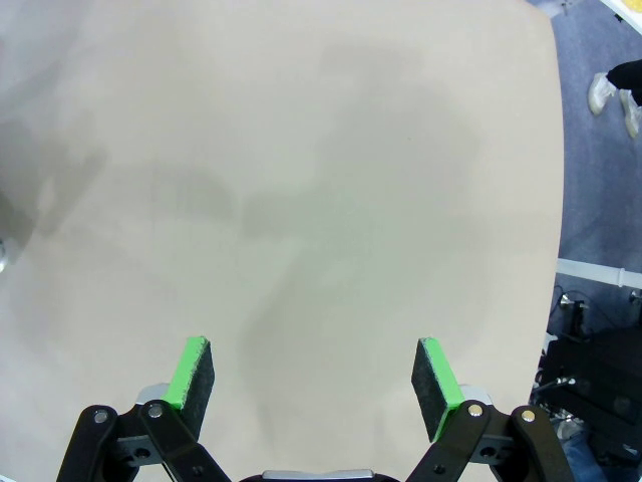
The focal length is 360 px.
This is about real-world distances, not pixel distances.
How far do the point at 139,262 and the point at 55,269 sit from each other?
0.080 m

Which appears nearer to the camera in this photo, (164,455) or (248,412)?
(164,455)

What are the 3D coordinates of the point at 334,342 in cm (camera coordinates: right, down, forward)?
(1.0, 7.6, 28.4)

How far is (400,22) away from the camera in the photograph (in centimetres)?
27.4

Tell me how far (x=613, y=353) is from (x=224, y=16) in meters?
1.580

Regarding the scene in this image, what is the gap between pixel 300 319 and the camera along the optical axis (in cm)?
27.8

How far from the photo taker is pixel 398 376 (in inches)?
11.70

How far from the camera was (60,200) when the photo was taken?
23.9cm

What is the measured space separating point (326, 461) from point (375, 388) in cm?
8.6

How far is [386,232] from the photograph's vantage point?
11.19 inches

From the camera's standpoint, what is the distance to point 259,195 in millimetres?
265

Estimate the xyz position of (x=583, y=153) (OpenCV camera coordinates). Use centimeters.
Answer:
(119.8, -43.3, 132.6)

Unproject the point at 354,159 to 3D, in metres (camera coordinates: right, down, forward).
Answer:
(0.025, -0.069, 0.276)

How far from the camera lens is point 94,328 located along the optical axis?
25.0 cm

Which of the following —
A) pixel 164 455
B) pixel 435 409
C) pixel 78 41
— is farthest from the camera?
pixel 78 41

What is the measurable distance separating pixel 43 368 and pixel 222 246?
205 millimetres

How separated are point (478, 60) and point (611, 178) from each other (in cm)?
169.5

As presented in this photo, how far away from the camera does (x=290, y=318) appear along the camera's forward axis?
276 mm

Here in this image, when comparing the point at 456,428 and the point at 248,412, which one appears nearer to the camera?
the point at 456,428

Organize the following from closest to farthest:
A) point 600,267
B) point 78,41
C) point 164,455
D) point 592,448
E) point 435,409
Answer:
1. point 164,455
2. point 435,409
3. point 78,41
4. point 600,267
5. point 592,448

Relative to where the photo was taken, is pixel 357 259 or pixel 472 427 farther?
pixel 357 259

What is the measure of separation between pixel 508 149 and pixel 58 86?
1.336 ft

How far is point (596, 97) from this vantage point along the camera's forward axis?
128.4 centimetres
